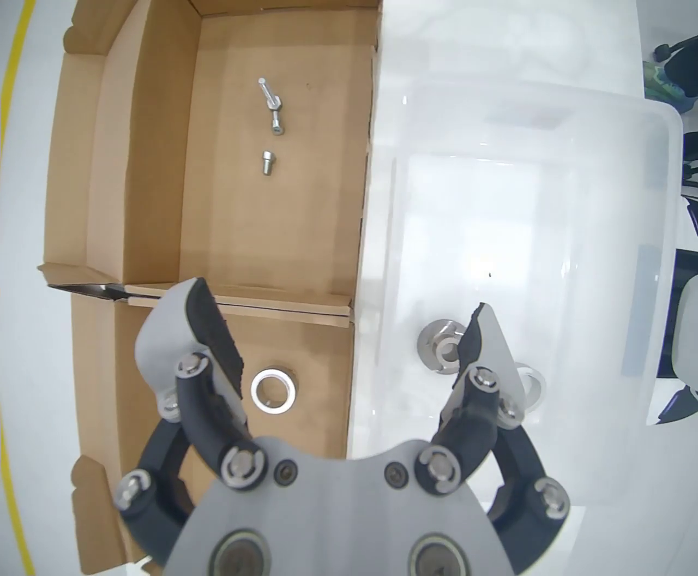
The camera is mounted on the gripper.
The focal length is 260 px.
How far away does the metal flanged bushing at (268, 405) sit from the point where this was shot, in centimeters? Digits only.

28.4

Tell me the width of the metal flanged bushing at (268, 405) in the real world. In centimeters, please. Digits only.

5.1

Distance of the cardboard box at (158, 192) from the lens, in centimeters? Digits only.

25.8

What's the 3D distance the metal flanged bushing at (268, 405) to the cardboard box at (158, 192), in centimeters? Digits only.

25.0

